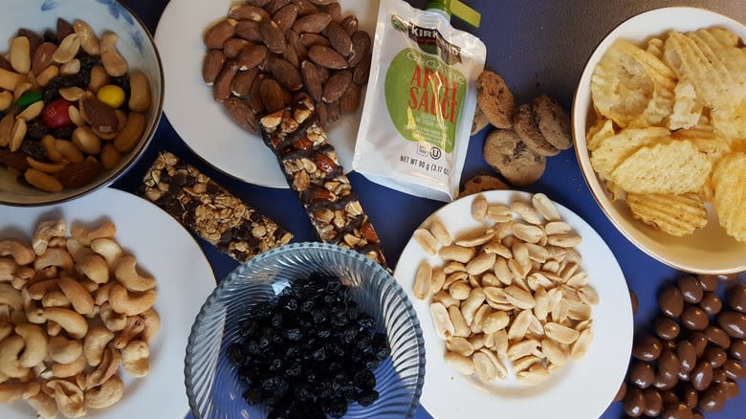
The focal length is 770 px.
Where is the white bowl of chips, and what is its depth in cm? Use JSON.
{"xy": [669, 136], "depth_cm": 49.1}
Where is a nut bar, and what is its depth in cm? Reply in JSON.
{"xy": [319, 179], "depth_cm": 50.5}
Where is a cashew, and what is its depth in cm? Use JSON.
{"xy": [130, 300], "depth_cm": 48.0}
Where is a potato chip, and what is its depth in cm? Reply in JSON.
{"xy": [663, 169], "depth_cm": 48.5}
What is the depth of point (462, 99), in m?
0.542
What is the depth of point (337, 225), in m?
0.512
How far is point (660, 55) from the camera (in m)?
0.503
